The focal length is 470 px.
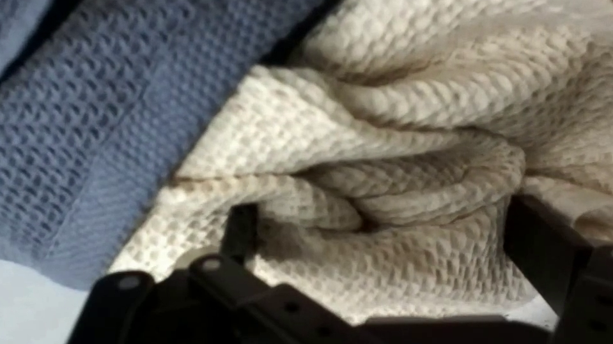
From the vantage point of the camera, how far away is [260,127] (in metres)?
0.119

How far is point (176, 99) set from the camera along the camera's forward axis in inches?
4.54

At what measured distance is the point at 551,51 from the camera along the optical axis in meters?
0.125

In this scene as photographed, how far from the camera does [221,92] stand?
4.49 inches

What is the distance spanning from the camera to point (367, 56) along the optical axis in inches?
4.87

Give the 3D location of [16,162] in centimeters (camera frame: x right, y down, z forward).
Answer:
(-8.1, -0.3, 12.8)

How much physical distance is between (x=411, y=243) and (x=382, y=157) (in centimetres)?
2.8

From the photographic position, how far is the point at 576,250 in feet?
0.390

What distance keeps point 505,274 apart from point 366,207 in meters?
0.051

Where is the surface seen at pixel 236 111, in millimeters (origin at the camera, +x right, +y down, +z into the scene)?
(-18, -16, 118)

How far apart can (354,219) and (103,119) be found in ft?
0.251

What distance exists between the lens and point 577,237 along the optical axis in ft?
0.406

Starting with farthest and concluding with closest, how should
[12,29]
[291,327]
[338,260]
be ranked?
[338,260], [12,29], [291,327]

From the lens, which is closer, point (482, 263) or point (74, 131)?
point (74, 131)

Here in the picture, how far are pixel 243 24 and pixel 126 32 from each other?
0.028 meters

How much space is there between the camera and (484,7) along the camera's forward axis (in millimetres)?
116

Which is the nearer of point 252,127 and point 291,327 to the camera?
point 291,327

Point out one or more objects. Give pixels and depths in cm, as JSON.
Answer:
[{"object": "beige waffle-weave towel", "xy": [455, 80], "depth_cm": 12.6}]
